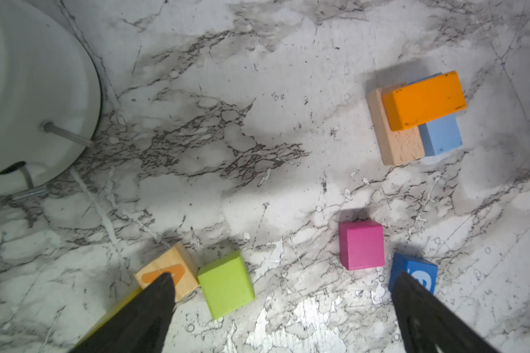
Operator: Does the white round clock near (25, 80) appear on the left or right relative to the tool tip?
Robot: Left.
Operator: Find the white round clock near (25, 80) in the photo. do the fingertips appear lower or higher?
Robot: Lower.
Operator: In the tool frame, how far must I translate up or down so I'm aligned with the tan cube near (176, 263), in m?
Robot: Down by 0.036 m.
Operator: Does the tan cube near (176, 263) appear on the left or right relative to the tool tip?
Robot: Left.
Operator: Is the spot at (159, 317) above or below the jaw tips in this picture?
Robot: Below.
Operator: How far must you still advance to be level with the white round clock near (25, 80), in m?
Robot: 0.053 m.
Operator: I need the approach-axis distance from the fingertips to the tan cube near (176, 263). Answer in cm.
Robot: 4.2 cm.
